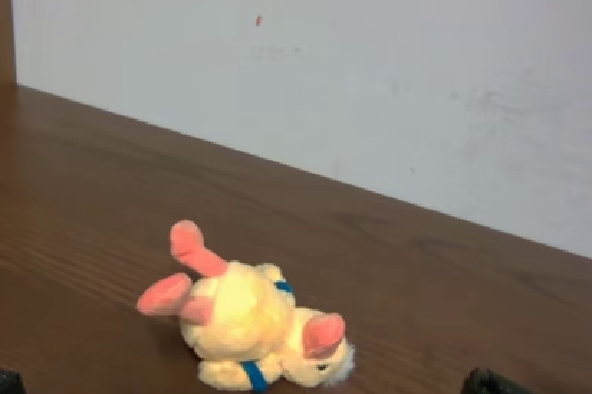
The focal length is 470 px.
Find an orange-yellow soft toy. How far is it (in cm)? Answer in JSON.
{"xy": [260, 340], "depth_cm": 27.9}
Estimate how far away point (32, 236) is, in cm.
39.7
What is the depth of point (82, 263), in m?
0.38
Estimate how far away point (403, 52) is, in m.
0.52
